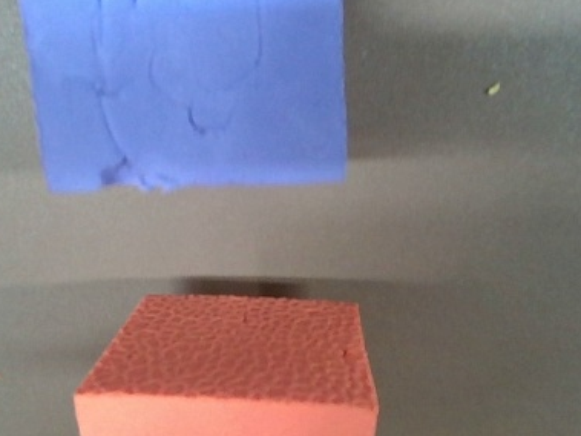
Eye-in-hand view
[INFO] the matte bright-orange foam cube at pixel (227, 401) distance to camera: 11.1 cm
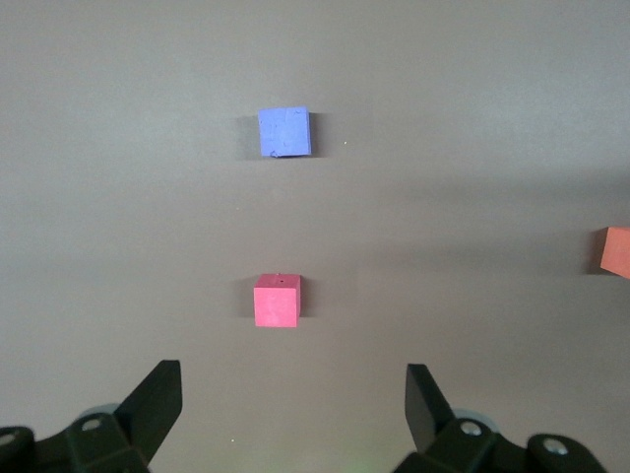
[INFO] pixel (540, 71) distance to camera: 50.6 cm
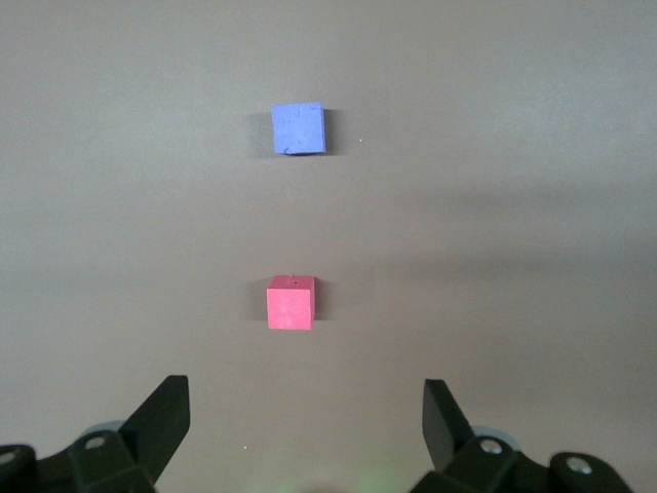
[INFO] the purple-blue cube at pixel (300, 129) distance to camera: 48.8 cm
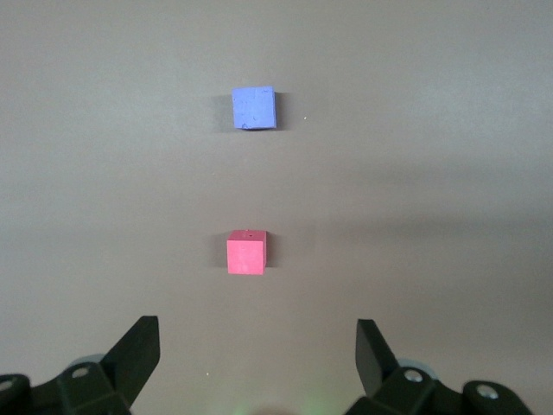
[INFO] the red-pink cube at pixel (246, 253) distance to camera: 55.1 cm
